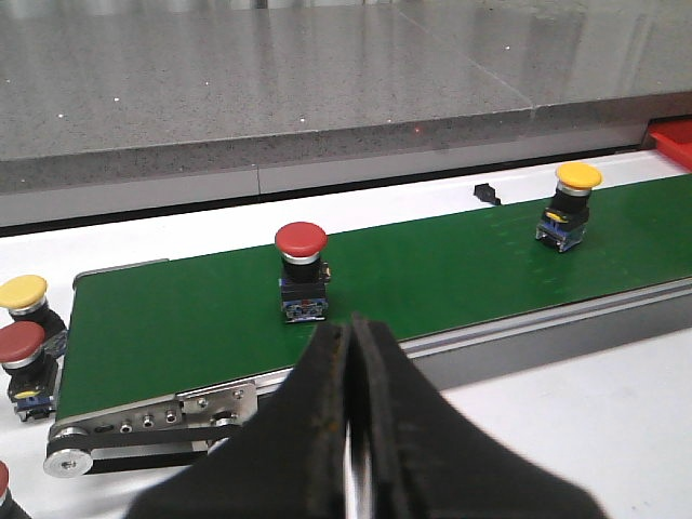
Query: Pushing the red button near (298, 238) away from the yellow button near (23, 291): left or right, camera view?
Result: right
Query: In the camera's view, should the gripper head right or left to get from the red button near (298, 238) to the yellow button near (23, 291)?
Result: left
